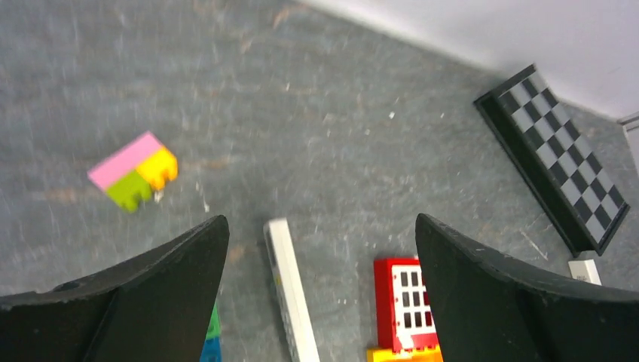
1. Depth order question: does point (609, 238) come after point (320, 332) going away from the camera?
yes
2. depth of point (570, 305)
Roughly 0.056m from the viewpoint.
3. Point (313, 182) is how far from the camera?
Roughly 0.398m from the viewpoint.
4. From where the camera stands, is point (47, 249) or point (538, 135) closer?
Point (47, 249) is closest.
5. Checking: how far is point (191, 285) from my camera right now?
Close to 0.106m.
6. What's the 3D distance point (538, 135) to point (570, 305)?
I'd say 0.586m.
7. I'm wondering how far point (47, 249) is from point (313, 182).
roughly 0.263m
